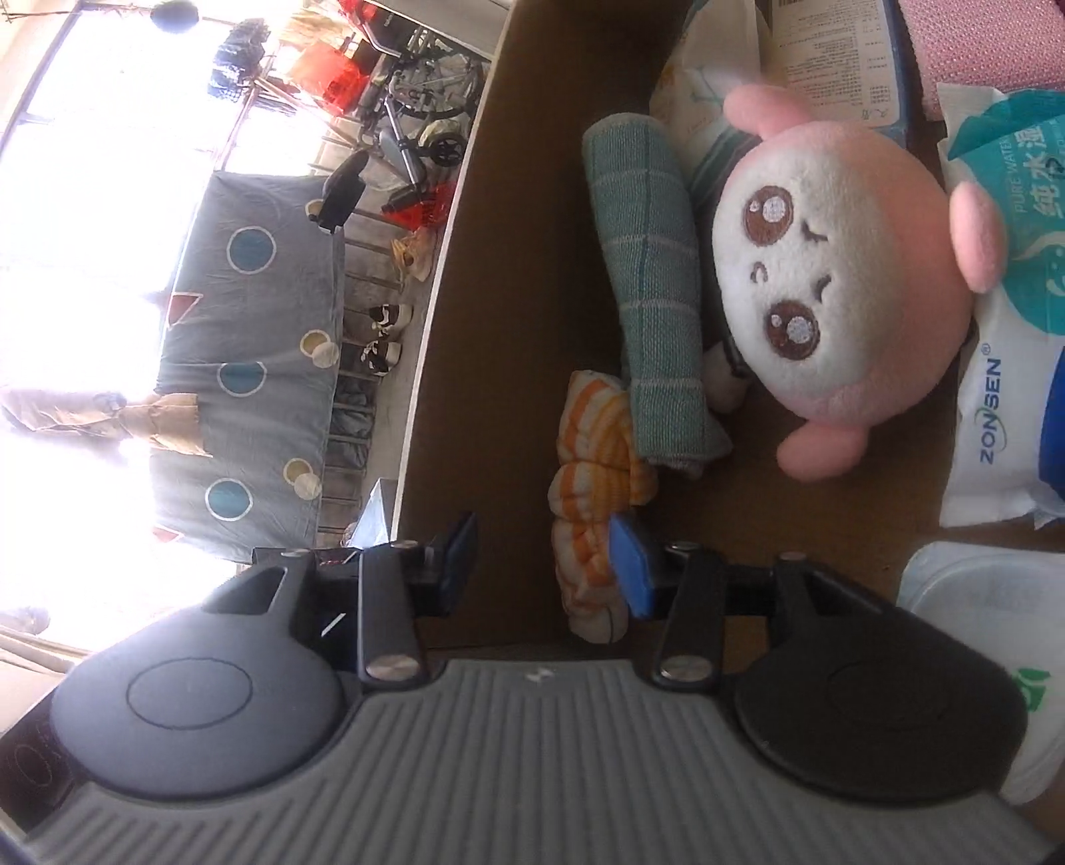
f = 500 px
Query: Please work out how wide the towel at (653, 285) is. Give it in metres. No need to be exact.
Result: ~0.04m
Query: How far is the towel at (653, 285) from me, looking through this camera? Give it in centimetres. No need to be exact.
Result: ~20cm
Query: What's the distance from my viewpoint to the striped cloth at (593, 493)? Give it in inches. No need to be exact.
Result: ~9in
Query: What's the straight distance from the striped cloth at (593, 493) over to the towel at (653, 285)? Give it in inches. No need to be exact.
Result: ~4in
